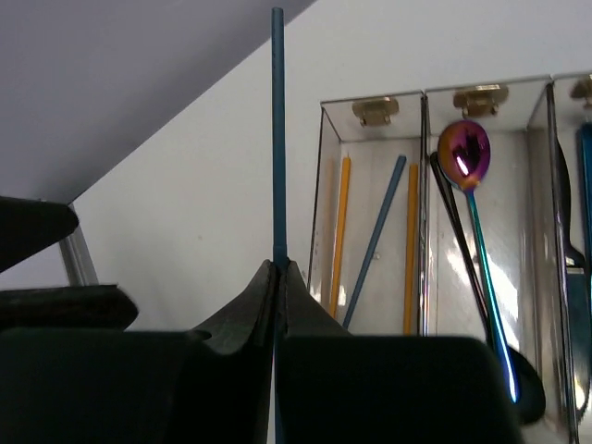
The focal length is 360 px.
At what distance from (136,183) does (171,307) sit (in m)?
0.159

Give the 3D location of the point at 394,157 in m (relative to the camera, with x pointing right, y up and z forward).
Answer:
(0.088, 0.063, 0.325)

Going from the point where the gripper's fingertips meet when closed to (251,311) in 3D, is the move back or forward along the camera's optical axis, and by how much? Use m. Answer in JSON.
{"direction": "back", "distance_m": 0.060}

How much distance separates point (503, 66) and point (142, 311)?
0.417 metres

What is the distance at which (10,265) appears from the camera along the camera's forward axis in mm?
171

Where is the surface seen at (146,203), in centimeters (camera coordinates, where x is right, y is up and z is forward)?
(-17.2, 2.7, 41.4)

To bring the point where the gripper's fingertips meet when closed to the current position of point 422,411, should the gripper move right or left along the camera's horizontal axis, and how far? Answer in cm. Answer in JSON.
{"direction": "right", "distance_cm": 1.7}

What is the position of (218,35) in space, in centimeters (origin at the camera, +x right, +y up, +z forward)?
(-9.0, 22.2, 41.6)

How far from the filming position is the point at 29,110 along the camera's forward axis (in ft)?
1.240

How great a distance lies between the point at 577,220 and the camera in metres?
0.263

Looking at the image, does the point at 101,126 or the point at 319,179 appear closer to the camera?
the point at 319,179

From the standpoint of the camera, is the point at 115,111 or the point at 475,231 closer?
the point at 475,231

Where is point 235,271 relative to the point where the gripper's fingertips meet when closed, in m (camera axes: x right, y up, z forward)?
(-0.053, -0.026, 0.203)

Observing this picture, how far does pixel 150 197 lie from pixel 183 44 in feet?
0.577

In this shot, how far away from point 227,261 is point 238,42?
26.5 centimetres

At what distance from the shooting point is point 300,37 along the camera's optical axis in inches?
15.61

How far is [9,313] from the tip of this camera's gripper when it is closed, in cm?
8.9

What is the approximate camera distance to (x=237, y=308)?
0.092m

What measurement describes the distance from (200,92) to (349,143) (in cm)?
22.7

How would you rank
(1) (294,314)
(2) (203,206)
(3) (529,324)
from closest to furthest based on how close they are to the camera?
(1) (294,314), (3) (529,324), (2) (203,206)

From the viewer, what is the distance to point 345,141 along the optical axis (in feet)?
1.125

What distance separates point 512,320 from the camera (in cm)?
26.4

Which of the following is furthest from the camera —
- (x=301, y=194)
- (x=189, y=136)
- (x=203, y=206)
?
(x=189, y=136)

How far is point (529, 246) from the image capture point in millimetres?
272

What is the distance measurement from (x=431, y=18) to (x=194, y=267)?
340 mm

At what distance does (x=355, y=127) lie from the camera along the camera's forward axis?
12.62 inches

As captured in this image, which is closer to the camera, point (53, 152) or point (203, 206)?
point (203, 206)
